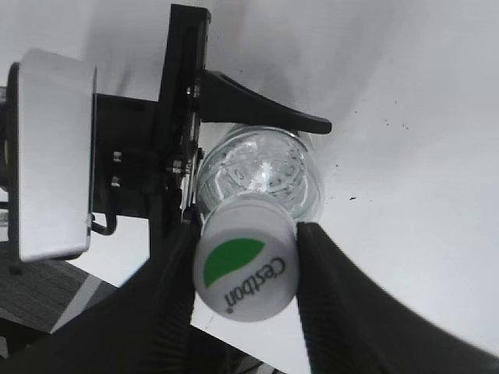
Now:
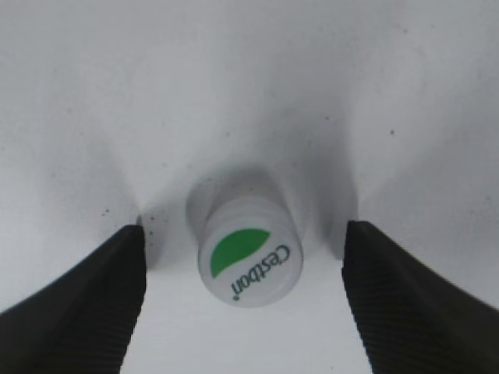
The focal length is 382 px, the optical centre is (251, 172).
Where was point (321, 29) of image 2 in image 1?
out of view
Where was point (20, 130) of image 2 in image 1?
out of view
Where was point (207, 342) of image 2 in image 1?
out of view
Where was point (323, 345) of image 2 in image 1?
out of view
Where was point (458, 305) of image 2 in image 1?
on the gripper
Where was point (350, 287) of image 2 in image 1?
on the gripper
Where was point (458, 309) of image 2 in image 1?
on the gripper
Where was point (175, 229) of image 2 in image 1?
out of view
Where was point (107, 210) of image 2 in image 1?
out of view
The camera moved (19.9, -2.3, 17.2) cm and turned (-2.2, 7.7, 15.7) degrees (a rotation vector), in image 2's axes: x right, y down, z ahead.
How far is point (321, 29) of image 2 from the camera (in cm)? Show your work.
Same point in image 1: out of view, so can't triangulate
Depth ≈ 9.9 cm
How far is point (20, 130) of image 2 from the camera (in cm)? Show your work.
Same point in image 1: out of view, so can't triangulate
Depth ≈ 10.6 cm
